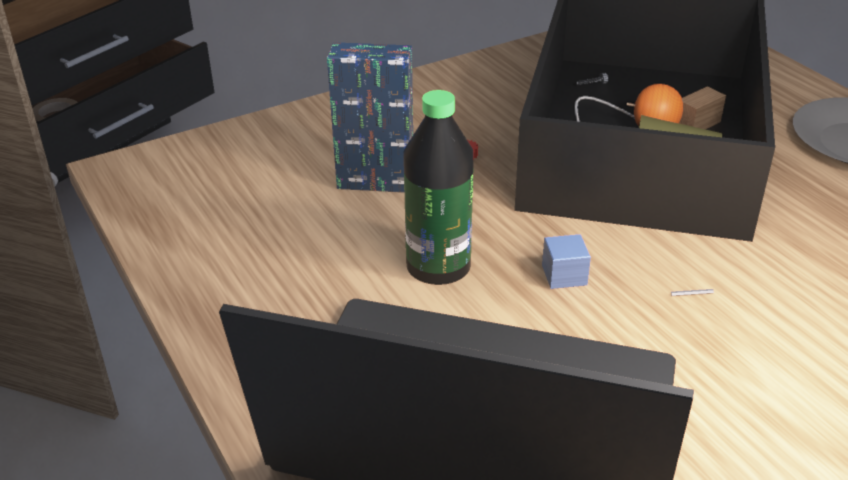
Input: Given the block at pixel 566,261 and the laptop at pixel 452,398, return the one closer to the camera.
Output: the laptop
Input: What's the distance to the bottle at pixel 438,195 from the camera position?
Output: 37.6 inches
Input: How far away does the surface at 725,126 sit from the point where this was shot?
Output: 49.6 inches
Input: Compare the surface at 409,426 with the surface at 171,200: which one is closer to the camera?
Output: the surface at 409,426
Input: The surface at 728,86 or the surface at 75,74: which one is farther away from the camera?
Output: the surface at 75,74
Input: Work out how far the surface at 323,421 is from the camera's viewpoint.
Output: 29.6 inches
